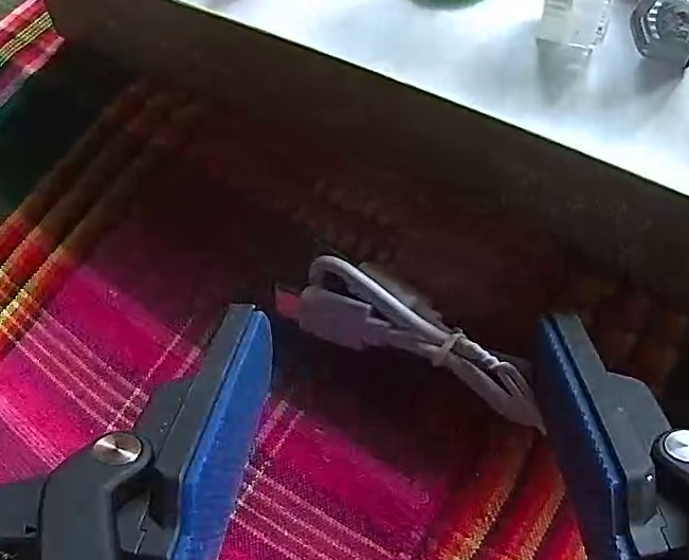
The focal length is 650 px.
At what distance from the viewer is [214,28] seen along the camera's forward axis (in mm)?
138

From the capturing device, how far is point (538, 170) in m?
0.12

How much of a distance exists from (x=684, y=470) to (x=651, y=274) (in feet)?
0.21

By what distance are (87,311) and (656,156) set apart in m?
0.15

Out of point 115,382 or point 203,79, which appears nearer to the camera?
point 115,382

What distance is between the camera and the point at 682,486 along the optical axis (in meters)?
0.07

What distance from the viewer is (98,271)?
0.15m

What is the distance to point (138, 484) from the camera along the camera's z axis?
0.08 meters

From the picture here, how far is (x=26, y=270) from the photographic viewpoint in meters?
0.15

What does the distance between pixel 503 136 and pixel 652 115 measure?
2.72 inches

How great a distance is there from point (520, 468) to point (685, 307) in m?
0.05

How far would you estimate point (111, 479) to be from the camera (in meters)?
0.08

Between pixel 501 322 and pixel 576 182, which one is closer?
pixel 576 182

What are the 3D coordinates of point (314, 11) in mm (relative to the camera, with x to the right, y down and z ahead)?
(-10, -81, 185)

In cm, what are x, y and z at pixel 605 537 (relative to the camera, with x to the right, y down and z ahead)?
(3.2, 3.4, 7.3)

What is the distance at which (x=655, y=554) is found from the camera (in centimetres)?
6.5

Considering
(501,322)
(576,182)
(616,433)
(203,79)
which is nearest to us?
(616,433)

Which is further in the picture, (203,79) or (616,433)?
(203,79)

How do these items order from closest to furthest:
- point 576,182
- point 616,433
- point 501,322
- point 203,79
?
point 616,433
point 576,182
point 501,322
point 203,79

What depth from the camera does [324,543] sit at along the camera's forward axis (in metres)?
0.12

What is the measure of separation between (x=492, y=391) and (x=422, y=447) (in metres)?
0.02

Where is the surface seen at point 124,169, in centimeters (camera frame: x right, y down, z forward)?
(-5.8, -2.7, 16.3)

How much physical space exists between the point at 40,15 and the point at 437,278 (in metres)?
0.17
